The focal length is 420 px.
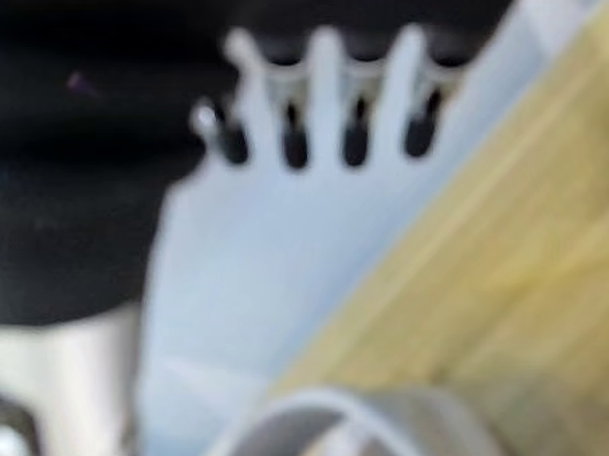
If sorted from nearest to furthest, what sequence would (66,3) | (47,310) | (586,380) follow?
(66,3) → (47,310) → (586,380)

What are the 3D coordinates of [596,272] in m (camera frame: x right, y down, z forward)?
(0.138, 0.021, 0.191)

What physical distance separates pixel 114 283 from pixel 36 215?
0.021m

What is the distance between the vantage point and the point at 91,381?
0.092 meters

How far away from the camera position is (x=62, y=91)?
5.3 centimetres

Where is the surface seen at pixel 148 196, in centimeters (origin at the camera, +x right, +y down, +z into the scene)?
(-2.4, -0.5, 6.8)

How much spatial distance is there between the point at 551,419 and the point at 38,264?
0.217 meters

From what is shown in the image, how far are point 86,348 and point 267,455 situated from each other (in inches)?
3.96

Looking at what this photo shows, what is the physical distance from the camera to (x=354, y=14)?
2.69 inches

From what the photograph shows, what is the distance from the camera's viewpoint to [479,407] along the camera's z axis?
20.4 cm

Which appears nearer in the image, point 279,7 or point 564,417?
point 279,7

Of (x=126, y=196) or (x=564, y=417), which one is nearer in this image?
(x=126, y=196)

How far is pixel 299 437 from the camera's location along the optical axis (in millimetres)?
166

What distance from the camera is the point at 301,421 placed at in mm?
147

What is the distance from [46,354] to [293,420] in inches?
3.30

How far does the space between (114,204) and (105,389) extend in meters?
0.051

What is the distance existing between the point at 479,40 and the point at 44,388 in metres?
0.111

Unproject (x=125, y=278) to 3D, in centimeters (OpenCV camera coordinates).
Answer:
(-3.2, 0.9, 8.0)

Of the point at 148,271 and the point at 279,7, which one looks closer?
the point at 279,7

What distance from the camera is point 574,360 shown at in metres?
0.191

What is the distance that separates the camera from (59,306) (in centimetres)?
7.8

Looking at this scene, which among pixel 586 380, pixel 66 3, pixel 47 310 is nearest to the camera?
pixel 66 3

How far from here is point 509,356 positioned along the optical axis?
0.663 feet
